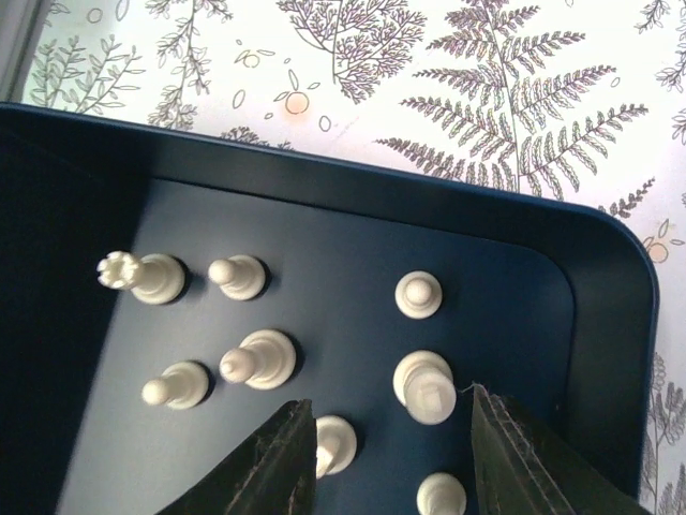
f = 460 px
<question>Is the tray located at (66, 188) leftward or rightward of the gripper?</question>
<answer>Should be left.</answer>
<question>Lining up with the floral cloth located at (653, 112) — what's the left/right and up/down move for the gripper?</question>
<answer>Just 9.4 centimeters right and 4.8 centimeters up.</answer>
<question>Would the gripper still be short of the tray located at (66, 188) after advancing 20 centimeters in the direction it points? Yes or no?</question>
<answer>No.</answer>
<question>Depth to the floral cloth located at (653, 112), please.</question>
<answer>The depth is 17.4 centimeters.</answer>
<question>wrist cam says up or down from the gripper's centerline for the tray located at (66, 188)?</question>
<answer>It's up.</answer>
